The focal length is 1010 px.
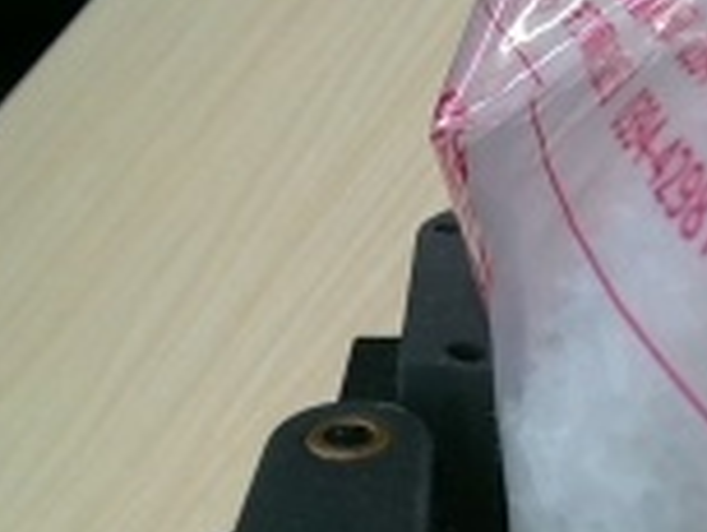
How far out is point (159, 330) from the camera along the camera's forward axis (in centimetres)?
31.9

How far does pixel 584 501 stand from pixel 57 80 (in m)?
0.452

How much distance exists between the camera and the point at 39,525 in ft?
1.010

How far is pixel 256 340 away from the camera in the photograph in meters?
0.283

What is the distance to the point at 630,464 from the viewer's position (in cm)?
6.9

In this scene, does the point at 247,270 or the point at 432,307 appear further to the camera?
the point at 247,270

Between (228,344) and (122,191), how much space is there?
0.381 ft

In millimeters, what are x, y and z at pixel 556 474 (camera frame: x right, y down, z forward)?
(16, 16, 75)

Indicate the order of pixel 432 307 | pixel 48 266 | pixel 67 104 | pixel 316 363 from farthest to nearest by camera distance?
pixel 67 104 → pixel 48 266 → pixel 316 363 → pixel 432 307

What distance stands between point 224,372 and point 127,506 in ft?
0.145

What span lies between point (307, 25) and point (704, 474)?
0.311 metres

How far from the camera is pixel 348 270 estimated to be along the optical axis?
0.272m

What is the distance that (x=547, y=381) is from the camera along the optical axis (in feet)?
0.258

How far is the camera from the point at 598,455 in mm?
72

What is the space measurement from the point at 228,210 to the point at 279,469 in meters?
0.257

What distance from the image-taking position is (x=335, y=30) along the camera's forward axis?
34.4 cm

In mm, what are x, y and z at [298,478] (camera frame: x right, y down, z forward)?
(-4, 15, 74)

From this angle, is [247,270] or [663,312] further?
[247,270]

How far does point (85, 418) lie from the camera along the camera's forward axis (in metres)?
0.320

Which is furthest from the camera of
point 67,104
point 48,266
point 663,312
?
point 67,104

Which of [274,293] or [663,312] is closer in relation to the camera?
[663,312]

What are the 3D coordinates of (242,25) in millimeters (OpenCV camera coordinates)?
(-40, -90, 392)

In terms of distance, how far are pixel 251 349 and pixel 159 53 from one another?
189 mm
